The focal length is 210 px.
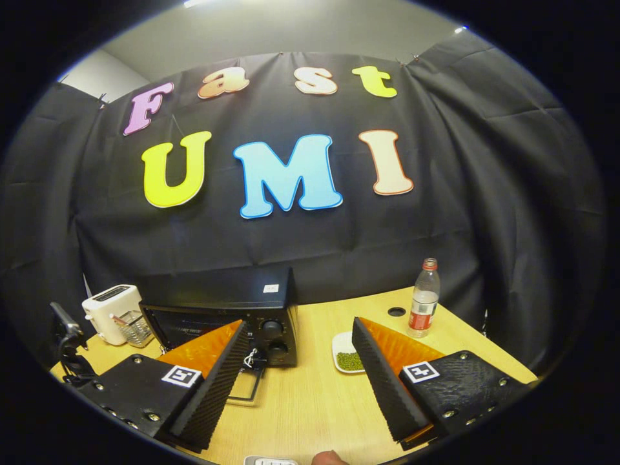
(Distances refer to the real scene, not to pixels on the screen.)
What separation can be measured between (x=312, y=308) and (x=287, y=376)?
0.297m

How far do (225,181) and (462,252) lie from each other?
95.4 cm

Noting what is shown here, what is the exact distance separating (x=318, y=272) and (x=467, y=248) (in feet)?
2.116

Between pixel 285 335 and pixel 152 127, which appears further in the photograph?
pixel 152 127

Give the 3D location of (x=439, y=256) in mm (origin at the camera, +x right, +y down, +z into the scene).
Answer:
(501, 99, 685)

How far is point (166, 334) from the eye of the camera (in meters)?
0.330

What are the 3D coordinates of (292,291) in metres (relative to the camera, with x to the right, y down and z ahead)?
(-0.039, 0.151, 0.450)

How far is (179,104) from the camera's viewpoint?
1.978 feet

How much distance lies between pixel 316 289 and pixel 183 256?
19.10 inches

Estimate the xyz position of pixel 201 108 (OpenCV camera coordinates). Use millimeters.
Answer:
(-429, -578, 615)

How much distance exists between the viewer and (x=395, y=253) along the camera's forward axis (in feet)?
2.218

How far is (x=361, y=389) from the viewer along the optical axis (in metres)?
0.257

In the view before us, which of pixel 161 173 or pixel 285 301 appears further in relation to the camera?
pixel 161 173

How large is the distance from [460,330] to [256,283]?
0.509 meters

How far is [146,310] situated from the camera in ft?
1.019

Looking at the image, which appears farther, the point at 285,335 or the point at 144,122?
the point at 144,122

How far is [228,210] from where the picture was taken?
2.106ft

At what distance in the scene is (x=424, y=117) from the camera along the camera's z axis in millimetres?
692

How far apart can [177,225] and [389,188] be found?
0.758 metres

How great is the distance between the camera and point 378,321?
479mm

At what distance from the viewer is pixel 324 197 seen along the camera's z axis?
2.159ft
